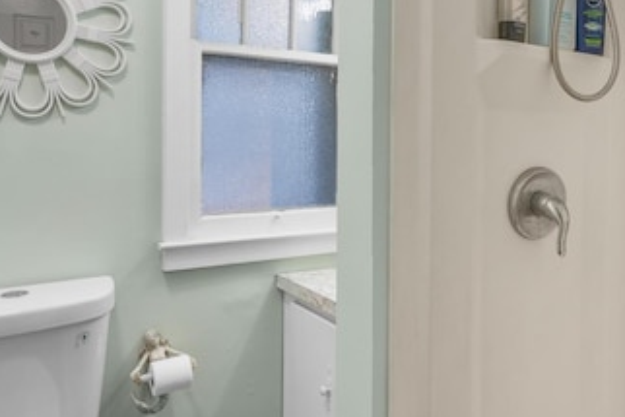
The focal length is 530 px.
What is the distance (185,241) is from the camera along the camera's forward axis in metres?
1.70

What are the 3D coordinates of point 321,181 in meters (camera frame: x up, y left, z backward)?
(0.11, -0.04, -1.97)

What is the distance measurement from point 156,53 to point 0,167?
1.69 feet

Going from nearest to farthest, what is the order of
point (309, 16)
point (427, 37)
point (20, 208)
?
1. point (427, 37)
2. point (20, 208)
3. point (309, 16)

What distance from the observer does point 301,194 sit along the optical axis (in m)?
1.94

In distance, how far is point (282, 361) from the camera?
1.91 metres

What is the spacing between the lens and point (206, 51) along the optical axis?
1684mm

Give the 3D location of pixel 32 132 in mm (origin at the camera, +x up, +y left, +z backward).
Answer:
(212, 748, -1498)

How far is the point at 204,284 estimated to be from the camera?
1765mm

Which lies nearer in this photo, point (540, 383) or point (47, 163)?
point (540, 383)

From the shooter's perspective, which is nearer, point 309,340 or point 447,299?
point 447,299

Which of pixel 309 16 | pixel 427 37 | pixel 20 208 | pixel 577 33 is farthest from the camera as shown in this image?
pixel 309 16

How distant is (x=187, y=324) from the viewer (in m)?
1.75

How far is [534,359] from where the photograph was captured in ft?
3.48

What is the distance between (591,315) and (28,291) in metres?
1.37

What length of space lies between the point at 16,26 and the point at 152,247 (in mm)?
710

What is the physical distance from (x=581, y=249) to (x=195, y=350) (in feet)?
3.96

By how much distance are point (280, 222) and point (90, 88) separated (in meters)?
0.73

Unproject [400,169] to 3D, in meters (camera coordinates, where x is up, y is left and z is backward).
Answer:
(0.07, -0.15, -0.87)

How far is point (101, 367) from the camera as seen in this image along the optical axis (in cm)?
151

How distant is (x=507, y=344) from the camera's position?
1012 millimetres

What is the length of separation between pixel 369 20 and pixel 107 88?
39.3 inches

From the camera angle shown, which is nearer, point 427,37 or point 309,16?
point 427,37
